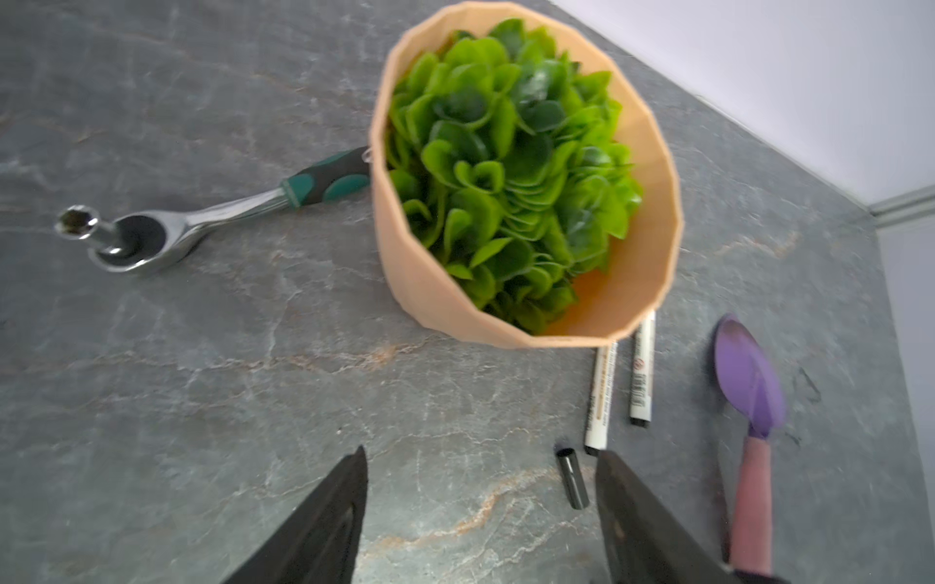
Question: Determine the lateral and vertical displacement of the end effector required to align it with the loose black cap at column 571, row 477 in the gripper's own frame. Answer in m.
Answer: Right 0.071 m / down 0.129 m

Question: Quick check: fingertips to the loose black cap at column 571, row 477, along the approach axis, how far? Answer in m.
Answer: 0.089 m

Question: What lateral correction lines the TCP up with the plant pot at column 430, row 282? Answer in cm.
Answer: Left 1.3 cm

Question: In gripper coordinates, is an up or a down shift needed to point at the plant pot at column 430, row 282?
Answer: Up

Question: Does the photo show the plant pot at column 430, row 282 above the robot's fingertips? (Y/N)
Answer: Y

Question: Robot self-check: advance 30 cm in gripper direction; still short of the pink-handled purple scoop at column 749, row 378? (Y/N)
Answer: N

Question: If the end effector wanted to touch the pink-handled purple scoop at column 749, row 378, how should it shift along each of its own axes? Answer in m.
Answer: Right 0.249 m / down 0.113 m / forward 0.164 m

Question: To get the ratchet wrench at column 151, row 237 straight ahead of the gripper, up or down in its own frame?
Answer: Up

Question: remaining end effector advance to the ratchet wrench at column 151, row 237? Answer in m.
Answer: 0.098 m

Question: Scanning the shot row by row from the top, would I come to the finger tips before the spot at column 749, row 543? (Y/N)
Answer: Y

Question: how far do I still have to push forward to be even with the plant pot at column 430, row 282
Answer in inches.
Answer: 1.5 in

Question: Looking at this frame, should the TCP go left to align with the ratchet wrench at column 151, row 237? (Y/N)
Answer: Y

